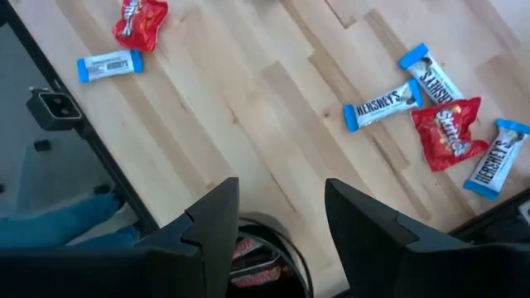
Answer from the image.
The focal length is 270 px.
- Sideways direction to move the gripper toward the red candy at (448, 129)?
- right
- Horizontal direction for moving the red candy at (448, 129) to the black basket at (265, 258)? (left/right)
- left
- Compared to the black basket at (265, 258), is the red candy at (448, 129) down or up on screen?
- up
